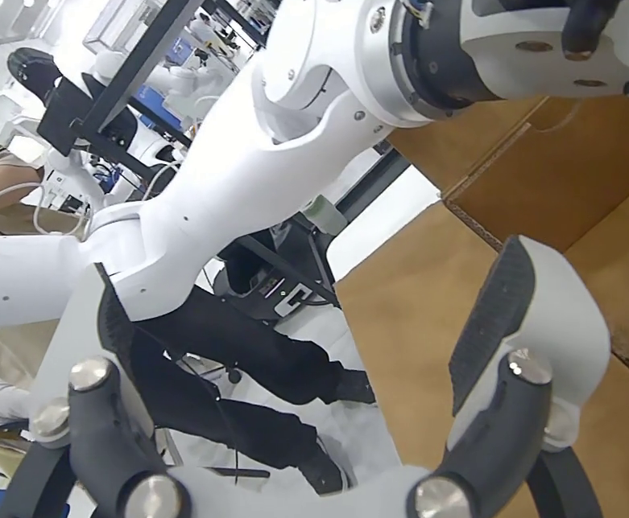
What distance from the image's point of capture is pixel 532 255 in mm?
88

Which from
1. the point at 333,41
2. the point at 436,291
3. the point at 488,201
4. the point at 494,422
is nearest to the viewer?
the point at 494,422

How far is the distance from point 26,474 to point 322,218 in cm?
106.0

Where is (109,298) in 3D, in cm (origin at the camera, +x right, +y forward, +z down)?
(-5.2, 10.1, 1.1)

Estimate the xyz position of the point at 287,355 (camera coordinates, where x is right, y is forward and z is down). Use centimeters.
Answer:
(-6.9, 104.0, 25.9)

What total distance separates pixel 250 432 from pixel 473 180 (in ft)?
2.76

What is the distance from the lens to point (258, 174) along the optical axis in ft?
0.93

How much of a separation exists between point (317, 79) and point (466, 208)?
0.19 meters

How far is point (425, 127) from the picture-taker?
1.035 ft

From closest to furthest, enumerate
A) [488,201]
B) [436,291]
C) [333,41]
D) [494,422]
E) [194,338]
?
[494,422]
[333,41]
[436,291]
[488,201]
[194,338]

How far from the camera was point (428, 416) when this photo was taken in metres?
0.22

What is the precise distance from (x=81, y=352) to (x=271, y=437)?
39.44 inches

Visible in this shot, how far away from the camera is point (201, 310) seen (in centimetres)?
89.8

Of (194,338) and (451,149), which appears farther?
(194,338)

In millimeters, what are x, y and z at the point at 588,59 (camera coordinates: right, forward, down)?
(85, 109, -61)

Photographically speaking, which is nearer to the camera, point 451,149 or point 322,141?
point 322,141

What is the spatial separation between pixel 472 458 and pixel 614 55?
133 millimetres

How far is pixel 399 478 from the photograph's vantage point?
0.06 meters

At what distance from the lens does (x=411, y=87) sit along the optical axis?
18.2 cm

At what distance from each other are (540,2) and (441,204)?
22.1 cm

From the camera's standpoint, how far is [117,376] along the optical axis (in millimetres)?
82

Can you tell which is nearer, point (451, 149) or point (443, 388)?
point (443, 388)

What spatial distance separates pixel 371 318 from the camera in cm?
29.7
